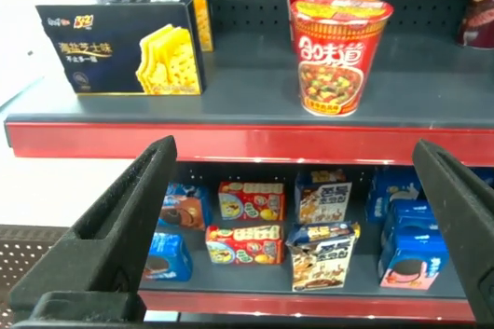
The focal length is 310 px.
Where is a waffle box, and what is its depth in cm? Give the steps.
Pixel: (124, 38)
Edges: (54, 46), (200, 45)
Size in pixels = √((200 - 54)² + (46 - 45)²) = 146 px
Real size ≈ 14.9 cm
Depth = focal length · real size / size in pixels = 310 · 14.9 / 146 = 31.6 cm
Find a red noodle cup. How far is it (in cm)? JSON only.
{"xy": [339, 20], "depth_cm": 24.3}
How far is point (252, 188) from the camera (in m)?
0.634
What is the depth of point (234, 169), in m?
0.698
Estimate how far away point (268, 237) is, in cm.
55.0
